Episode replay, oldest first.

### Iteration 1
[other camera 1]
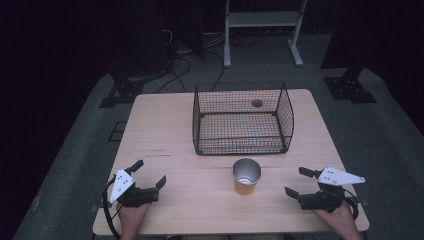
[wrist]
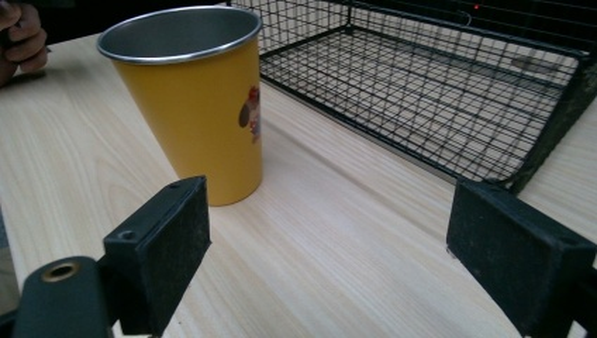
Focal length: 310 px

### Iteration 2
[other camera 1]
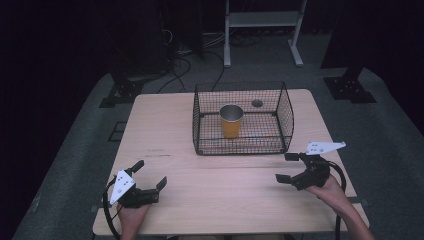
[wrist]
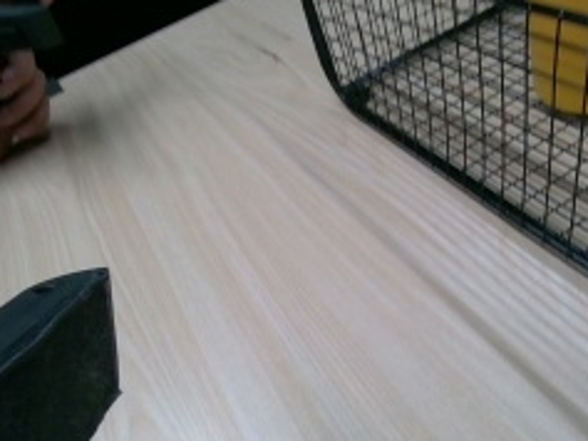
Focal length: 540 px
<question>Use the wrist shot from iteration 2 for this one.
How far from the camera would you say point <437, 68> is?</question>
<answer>36.1 cm or so.</answer>
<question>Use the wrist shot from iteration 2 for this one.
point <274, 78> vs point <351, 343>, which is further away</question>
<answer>Point <274, 78> is further.</answer>
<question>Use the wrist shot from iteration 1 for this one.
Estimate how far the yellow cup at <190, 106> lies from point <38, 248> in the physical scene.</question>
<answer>Just about 14.6 cm.</answer>
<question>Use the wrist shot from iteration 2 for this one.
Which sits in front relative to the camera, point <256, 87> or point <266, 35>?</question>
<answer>Point <256, 87> is the nearer one.</answer>
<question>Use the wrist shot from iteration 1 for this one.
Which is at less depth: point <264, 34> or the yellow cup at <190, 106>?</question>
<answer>Looks like the yellow cup at <190, 106>.</answer>
